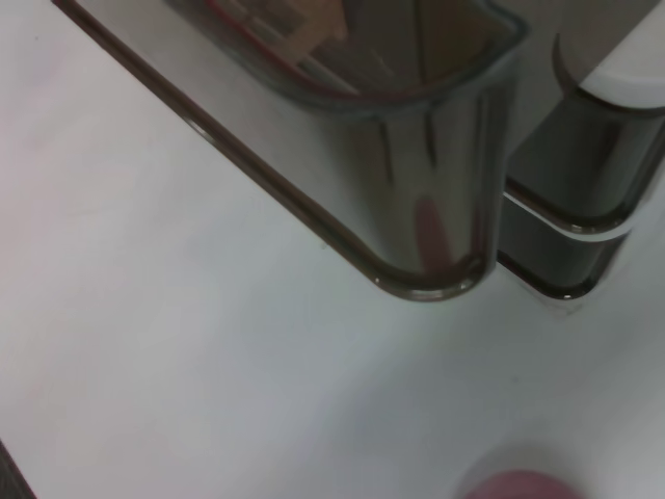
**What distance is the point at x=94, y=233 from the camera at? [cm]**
39.9 centimeters

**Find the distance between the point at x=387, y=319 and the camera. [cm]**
34.3 centimeters

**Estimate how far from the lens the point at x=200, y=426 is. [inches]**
13.7 inches

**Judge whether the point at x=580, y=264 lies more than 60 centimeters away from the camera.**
no

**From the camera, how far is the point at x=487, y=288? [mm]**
335 millimeters

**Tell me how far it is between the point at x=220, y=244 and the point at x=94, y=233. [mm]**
82 millimeters

